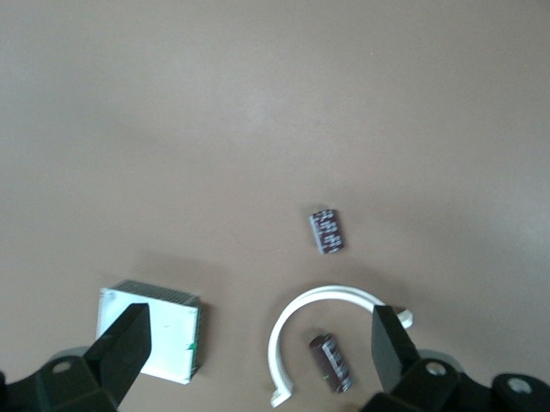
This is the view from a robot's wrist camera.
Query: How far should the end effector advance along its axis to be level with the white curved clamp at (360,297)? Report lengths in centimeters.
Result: 26.0 centimeters
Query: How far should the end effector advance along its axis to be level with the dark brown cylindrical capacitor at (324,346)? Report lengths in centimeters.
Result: 26.2 centimeters
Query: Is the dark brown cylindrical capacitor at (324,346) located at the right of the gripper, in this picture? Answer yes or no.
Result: yes
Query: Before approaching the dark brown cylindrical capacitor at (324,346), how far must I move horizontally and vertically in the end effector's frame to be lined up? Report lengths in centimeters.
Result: 5.6 centimeters to the right, 15.3 centimeters down
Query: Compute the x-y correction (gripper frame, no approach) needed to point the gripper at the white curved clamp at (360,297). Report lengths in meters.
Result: 0.097 meters to the right, 0.093 meters down
